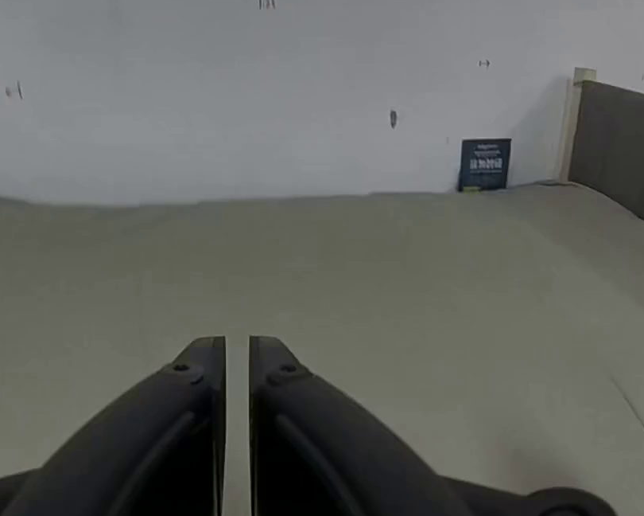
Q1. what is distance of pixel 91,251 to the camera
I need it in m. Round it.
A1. 0.76 m

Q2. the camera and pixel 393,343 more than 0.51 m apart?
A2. yes

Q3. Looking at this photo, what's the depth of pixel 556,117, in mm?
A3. 1251 mm

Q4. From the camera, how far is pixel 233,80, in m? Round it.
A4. 1.00 m

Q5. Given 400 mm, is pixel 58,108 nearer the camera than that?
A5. no

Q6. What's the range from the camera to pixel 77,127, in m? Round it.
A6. 0.96 m

